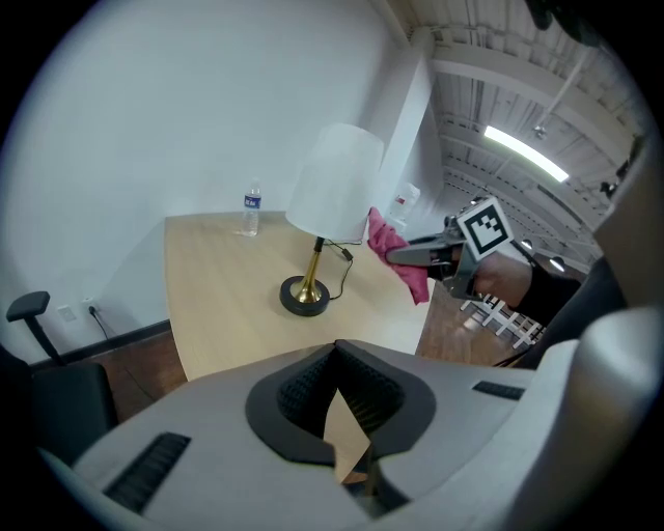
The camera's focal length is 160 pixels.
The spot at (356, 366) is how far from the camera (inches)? About 3.3 in from the camera.
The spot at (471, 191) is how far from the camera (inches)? About 160.4 in from the camera.
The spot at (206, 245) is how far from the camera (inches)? About 18.1 in from the camera.
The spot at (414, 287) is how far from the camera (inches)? About 9.3 in from the camera.
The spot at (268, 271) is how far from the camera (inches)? About 18.1 in from the camera.
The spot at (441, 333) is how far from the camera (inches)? About 66.3 in from the camera.
